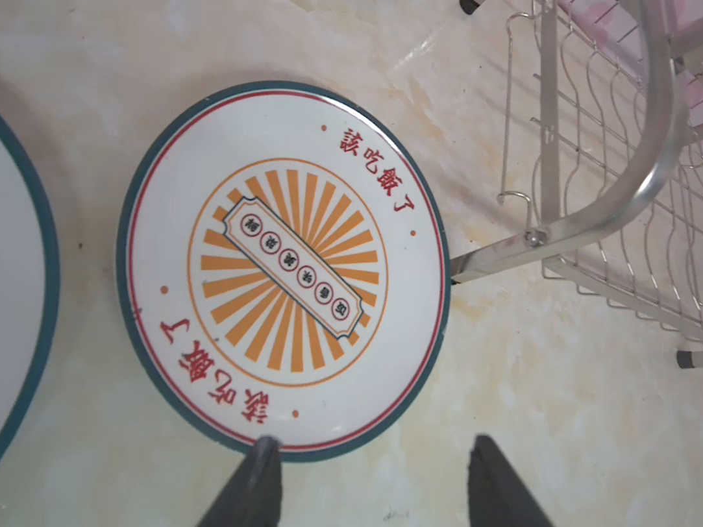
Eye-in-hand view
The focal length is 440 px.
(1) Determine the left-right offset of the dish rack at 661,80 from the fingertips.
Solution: 128 millimeters to the right
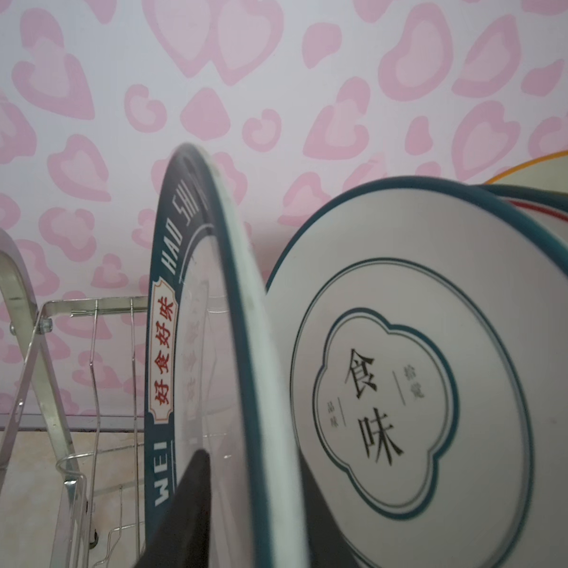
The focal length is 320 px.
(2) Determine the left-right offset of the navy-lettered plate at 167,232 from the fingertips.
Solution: 36 millimeters to the left
